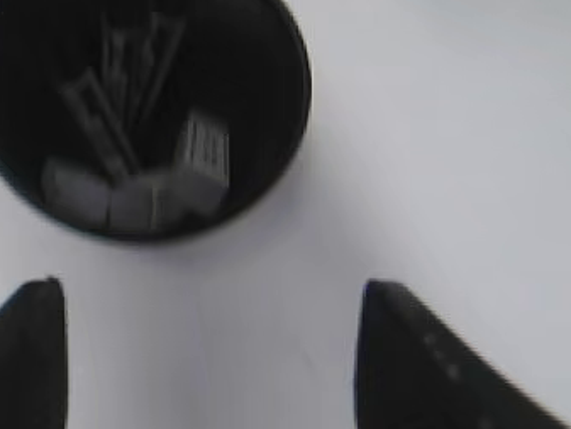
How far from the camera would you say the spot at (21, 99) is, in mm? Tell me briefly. The z-distance from the camera to the spot at (21, 99) is 201 mm.
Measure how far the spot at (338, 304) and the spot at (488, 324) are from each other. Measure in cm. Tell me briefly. The spot at (338, 304) and the spot at (488, 324) are 5.5 cm apart.
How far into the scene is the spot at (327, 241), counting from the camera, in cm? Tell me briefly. The camera sees the spot at (327, 241) at a depth of 30.5 cm.
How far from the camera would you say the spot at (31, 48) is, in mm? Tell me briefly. The estimated depth of the spot at (31, 48) from the camera is 182 mm.
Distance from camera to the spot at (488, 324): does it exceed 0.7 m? No.
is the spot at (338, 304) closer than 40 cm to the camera Yes.
